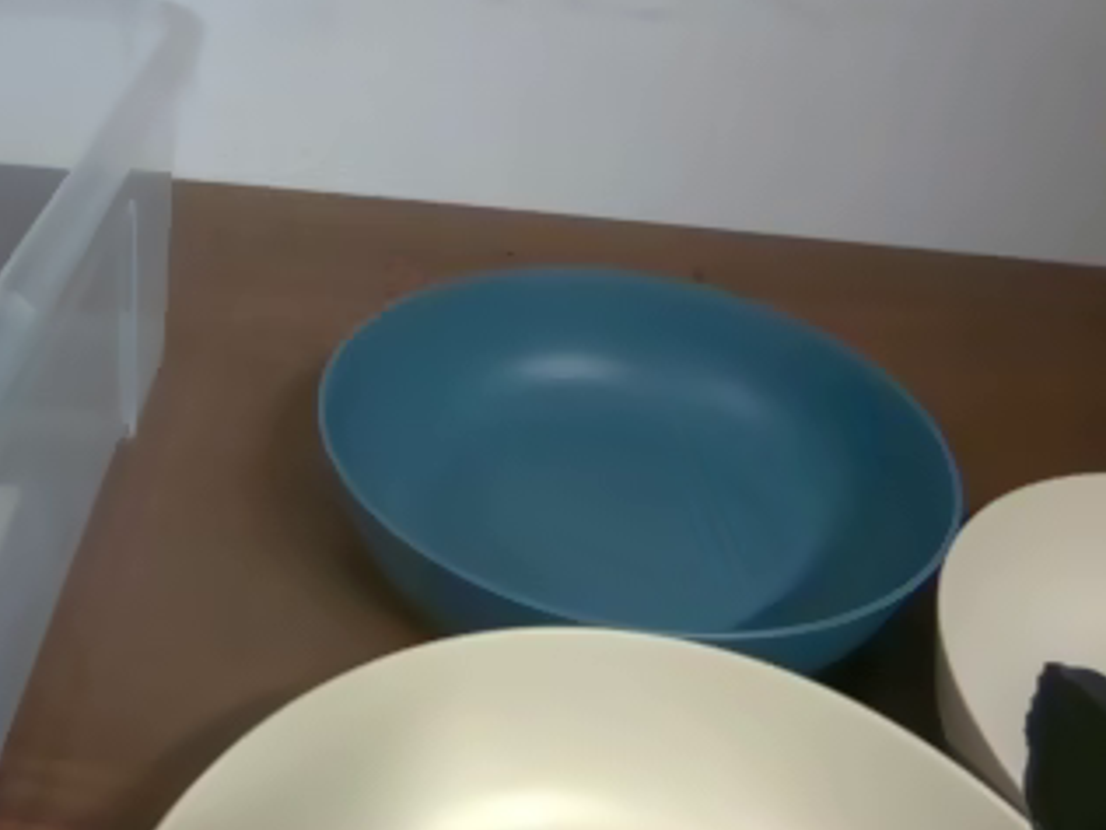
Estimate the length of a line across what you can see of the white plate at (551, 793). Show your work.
Actual span ≈ 16.9 cm
Opposite edges: (190, 793), (988, 793)
Apparent span = 988 - 190 = 798 px
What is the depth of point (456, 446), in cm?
42.0
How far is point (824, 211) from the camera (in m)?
0.621
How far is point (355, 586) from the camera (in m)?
0.360
